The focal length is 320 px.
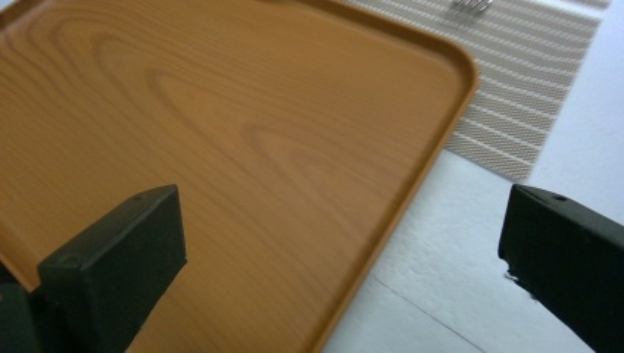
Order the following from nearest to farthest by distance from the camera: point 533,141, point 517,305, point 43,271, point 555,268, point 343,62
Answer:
point 43,271 < point 555,268 < point 517,305 < point 533,141 < point 343,62

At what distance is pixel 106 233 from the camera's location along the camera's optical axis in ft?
0.212

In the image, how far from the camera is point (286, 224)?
0.179 m

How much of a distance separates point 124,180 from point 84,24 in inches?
6.80

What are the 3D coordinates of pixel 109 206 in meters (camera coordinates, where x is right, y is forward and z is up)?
(-0.124, 0.195, -0.019)

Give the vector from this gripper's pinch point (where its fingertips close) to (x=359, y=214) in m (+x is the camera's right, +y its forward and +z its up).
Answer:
(0.018, 0.065, -0.014)

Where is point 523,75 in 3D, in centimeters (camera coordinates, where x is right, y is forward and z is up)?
(14.1, 21.1, 6.7)

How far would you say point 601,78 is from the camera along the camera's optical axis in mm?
205

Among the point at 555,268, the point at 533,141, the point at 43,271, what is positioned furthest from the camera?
the point at 533,141

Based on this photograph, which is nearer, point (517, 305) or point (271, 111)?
point (517, 305)

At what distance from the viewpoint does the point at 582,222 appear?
69 millimetres

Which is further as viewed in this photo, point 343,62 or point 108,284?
point 343,62

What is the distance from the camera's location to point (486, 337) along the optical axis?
0.489 feet

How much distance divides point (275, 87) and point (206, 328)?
0.507 feet

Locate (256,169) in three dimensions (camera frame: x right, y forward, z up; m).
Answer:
(-0.033, 0.196, 0.004)

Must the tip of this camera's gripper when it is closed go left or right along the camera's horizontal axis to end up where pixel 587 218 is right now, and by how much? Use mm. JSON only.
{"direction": "right", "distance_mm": 53}

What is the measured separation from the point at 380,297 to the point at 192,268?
0.101m

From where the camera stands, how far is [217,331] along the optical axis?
158mm

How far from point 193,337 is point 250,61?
18.4 centimetres

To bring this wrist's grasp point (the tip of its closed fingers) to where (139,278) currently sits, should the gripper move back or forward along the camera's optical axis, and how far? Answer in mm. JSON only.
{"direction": "back", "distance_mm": 43}

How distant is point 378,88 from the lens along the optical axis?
21.3 cm

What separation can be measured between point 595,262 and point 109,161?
0.793 ft

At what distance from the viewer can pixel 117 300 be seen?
2.47 inches

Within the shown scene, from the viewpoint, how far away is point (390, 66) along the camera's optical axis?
0.220 meters

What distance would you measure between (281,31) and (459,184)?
17.1 centimetres

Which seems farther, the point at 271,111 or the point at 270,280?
the point at 271,111

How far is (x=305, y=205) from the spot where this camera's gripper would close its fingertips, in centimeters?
7.2
